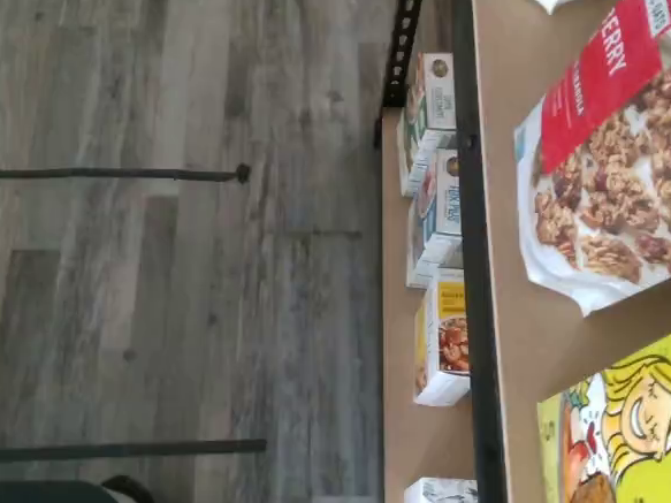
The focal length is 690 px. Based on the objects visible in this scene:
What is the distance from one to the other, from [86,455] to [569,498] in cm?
88.3

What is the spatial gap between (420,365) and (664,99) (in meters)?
0.704

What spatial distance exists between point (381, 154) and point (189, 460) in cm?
60.6

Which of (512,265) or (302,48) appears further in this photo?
(302,48)

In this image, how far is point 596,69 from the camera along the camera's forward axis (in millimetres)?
315

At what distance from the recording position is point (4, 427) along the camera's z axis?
3.399ft

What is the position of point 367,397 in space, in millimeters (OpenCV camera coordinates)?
(50, 225, 1064)

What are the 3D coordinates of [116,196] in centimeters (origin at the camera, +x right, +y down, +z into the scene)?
(-37.7, -9.5, 120.0)

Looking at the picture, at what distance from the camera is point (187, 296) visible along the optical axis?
112.6 cm

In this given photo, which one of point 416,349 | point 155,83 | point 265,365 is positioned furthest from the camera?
point 155,83

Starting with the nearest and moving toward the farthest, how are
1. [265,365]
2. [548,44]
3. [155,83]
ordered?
1. [548,44]
2. [265,365]
3. [155,83]

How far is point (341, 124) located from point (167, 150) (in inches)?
12.41

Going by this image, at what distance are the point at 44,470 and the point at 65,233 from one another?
1.257ft

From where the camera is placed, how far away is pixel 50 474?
1.011 metres

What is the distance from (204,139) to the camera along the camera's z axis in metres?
1.250

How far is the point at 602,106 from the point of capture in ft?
1.003

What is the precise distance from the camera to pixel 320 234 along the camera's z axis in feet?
3.858

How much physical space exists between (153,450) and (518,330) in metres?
0.797

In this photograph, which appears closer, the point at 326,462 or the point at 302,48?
the point at 326,462

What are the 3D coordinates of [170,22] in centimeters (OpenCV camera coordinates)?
(-31.9, -44.4, 135.8)

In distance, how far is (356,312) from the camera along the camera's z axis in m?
1.121

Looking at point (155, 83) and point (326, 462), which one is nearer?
point (326, 462)

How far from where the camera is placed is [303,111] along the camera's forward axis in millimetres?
1278
